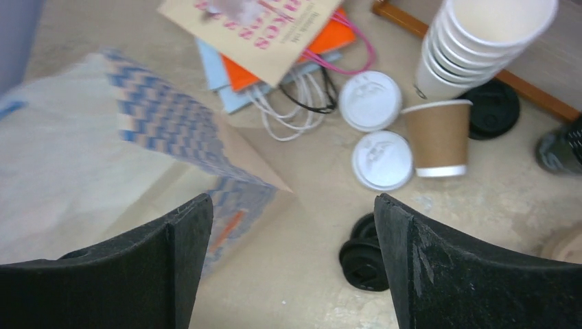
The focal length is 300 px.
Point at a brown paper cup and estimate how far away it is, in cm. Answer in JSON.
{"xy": [437, 120], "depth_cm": 37.1}
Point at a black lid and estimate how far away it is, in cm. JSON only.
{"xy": [493, 97], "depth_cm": 41.3}
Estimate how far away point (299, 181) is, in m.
0.469
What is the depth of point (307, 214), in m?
0.462
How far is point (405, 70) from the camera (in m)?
0.458
